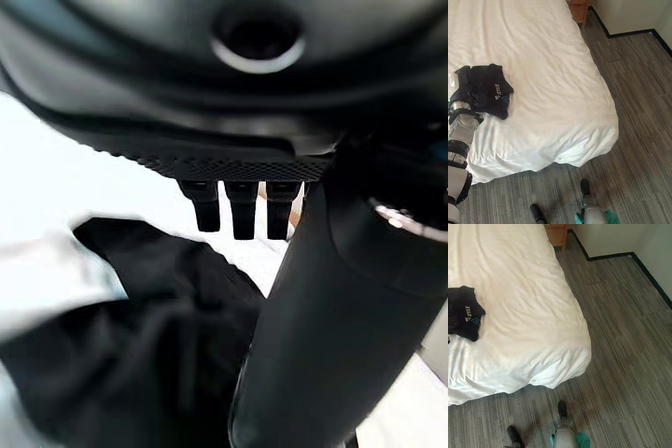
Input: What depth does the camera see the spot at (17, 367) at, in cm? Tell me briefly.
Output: Maybe 15.8 cm.
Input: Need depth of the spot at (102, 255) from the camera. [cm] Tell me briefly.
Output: The depth is 29.3 cm.
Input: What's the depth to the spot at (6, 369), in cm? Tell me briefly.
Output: Estimated at 15.3 cm.
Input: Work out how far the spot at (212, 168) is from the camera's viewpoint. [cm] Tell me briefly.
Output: The camera is 8.7 cm from the spot at (212, 168).
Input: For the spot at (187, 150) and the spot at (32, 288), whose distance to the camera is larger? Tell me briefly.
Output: Looks like the spot at (32, 288).
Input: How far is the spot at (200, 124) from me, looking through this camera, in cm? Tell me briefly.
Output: 6.0 cm from the camera.
